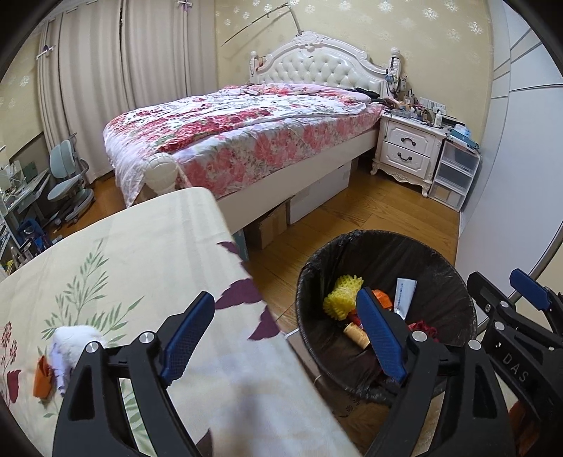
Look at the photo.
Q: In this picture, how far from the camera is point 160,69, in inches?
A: 69.3 in
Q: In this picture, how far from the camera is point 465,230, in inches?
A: 39.4 in
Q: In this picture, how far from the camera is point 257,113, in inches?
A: 30.0 in
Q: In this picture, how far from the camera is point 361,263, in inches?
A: 13.8 in
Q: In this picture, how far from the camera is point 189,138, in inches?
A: 21.4 in
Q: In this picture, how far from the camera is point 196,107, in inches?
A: 40.6 in
